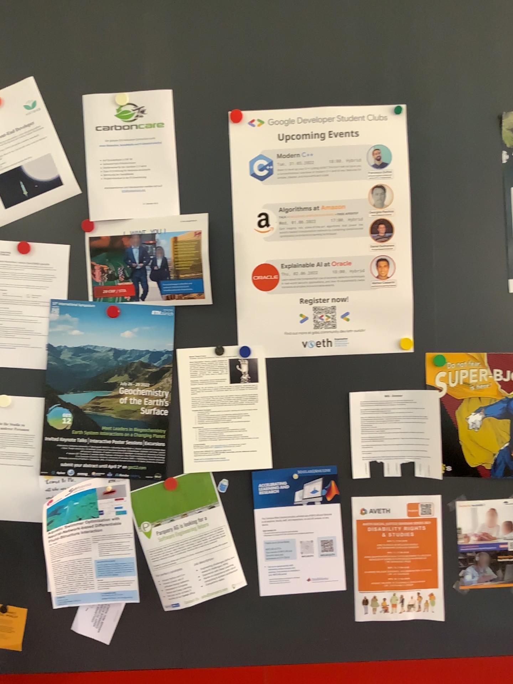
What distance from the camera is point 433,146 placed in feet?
4.41

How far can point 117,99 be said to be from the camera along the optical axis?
52.8 inches

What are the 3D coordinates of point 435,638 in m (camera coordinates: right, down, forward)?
(0.43, 0.72, 1.35)

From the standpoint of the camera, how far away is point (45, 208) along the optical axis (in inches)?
53.0

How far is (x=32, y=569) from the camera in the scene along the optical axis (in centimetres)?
135

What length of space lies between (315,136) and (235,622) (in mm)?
1168

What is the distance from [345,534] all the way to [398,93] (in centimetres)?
105

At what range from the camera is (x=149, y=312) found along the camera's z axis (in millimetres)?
1348

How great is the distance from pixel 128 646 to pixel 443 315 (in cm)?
109

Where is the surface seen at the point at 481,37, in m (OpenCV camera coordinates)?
(0.53, -0.70, 1.34)

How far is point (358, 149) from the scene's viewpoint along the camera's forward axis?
1.34 meters

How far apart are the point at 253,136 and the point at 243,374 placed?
0.56m

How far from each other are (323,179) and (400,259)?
262 mm

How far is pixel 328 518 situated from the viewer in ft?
4.45

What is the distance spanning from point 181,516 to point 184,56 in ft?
3.56

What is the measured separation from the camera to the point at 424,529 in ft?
4.44

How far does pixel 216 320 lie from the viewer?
1.35 m

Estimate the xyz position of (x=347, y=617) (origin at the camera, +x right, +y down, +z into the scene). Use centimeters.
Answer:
(22, 67, 136)
